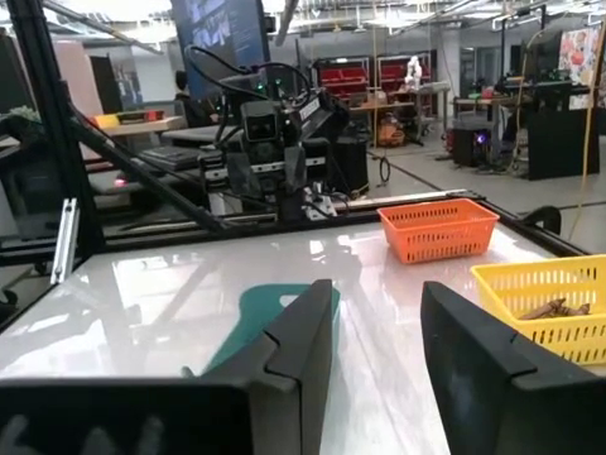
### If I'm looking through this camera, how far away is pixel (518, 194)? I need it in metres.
2.57 m

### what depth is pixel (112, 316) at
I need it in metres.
0.46 m

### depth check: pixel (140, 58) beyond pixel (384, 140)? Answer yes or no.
No

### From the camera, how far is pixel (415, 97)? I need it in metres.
3.91 m

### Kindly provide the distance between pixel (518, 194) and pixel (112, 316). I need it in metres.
2.69 m

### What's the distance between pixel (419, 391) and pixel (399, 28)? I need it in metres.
4.14 m

